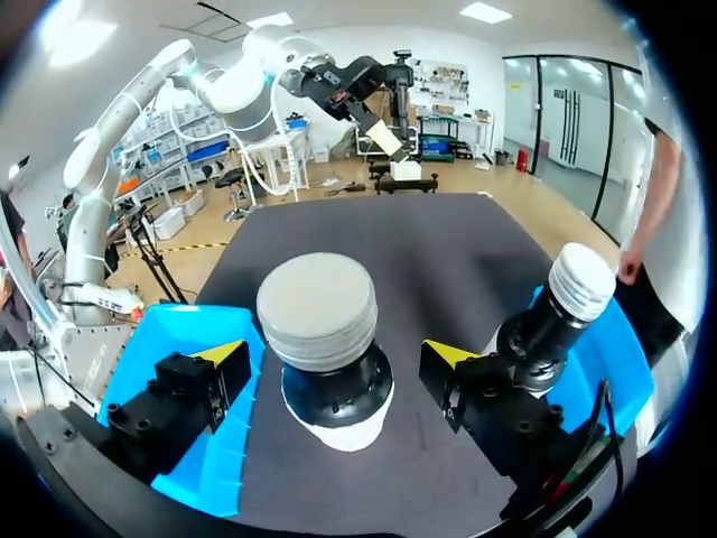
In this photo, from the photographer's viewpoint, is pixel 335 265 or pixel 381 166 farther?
pixel 381 166

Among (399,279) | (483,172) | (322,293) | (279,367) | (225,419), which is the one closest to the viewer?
(322,293)

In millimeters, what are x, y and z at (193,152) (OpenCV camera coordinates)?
(-2680, -1931, 3225)

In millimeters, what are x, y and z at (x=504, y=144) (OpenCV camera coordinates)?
(3168, -2355, 3486)

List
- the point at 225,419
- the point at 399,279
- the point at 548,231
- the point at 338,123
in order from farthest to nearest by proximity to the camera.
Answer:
1. the point at 338,123
2. the point at 548,231
3. the point at 399,279
4. the point at 225,419

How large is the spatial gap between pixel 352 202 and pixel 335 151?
137.41 inches

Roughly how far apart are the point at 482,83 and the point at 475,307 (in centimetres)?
480.0

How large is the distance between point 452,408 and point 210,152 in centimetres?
437.7

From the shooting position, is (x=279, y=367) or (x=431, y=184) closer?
(x=279, y=367)

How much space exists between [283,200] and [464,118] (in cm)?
336.1

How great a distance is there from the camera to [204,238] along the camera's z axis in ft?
6.70

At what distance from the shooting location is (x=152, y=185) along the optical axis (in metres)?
3.39

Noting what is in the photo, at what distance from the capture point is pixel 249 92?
29.3 cm

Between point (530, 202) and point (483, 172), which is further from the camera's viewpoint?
point (483, 172)

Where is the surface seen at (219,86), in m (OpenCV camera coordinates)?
(-0.215, -0.300, 0.277)

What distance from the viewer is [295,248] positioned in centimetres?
44.1

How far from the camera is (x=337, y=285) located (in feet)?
0.26

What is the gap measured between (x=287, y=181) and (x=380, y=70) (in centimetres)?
287.9

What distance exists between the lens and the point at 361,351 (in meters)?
0.07

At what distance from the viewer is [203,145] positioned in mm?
3317

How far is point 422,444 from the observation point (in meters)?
0.17

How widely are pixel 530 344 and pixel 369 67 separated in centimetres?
34.8

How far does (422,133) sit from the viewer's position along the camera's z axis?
3.24 m
